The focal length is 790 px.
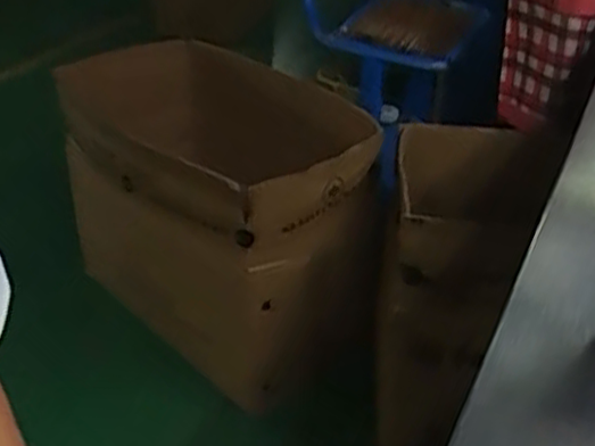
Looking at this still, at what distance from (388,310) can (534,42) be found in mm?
507

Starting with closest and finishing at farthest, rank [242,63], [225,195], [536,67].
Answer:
[225,195]
[536,67]
[242,63]

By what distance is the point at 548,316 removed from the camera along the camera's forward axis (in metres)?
0.644

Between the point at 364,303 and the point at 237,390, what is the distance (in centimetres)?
34.0

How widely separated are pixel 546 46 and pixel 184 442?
995 millimetres

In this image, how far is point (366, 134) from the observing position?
4.050 feet

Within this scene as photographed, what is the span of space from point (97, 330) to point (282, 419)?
0.482 m

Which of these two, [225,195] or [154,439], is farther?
[154,439]

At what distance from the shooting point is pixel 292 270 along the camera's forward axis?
1.310 meters

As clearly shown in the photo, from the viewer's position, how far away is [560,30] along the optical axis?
1237mm

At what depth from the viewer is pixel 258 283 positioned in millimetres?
1319

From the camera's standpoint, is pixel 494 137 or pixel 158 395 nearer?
pixel 494 137

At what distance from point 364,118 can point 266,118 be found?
18.2 centimetres

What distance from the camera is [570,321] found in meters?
0.632

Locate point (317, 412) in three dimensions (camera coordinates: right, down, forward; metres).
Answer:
(0.036, 0.337, 1.407)

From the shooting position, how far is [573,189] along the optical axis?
2.677ft

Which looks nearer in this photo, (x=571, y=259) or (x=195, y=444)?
(x=571, y=259)

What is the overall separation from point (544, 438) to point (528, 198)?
698mm

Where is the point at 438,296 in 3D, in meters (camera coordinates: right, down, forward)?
(0.215, 0.112, 1.196)

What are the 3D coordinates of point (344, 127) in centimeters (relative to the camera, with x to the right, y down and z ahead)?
(7.4, -15.1, 126.0)

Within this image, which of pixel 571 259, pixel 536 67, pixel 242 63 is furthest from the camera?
pixel 242 63

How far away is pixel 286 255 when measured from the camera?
4.261 ft

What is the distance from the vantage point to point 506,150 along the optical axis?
3.916ft
